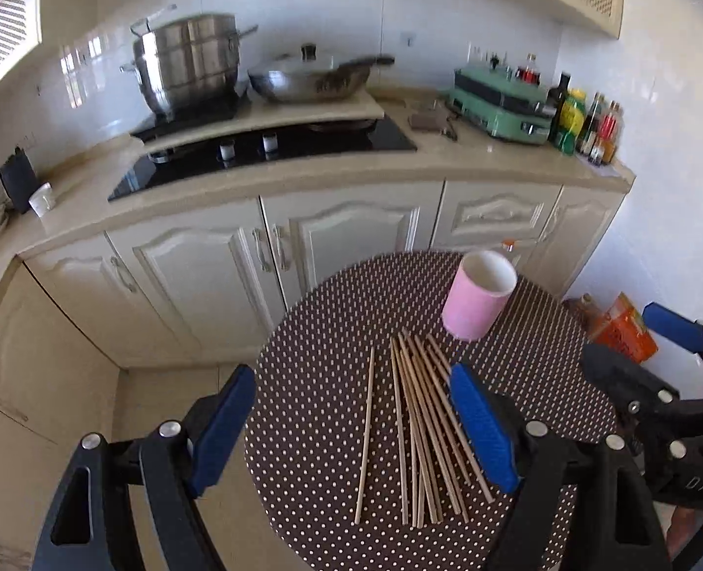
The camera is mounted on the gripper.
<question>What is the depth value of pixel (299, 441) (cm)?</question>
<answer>32.8 cm</answer>
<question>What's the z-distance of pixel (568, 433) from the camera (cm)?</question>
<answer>31.2 cm</answer>
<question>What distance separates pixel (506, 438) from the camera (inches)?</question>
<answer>3.0 in</answer>
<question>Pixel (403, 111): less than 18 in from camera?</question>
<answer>no</answer>
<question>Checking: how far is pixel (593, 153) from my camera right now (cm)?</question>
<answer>70.9 cm</answer>
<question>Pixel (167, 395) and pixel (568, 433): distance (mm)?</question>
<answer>1296 mm</answer>
